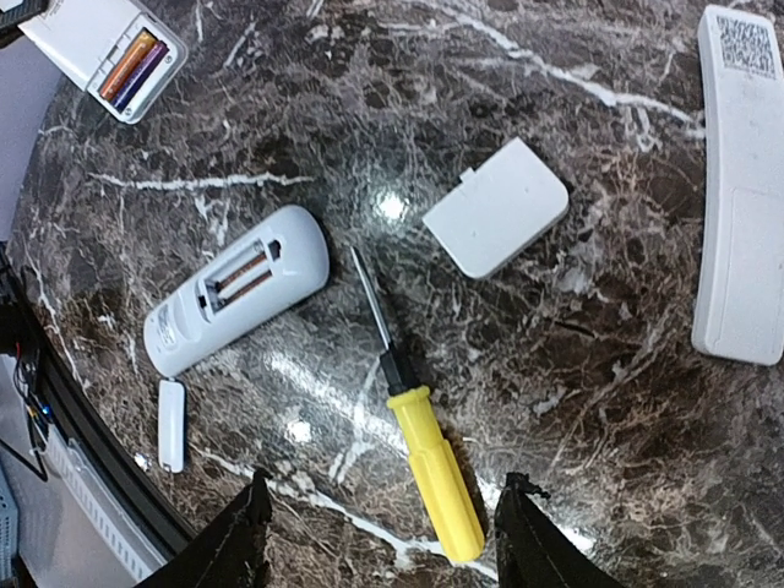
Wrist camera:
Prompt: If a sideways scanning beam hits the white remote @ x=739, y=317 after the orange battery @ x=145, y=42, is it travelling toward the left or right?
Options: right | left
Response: right

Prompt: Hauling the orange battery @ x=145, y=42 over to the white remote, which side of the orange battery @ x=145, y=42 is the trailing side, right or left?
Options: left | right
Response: left

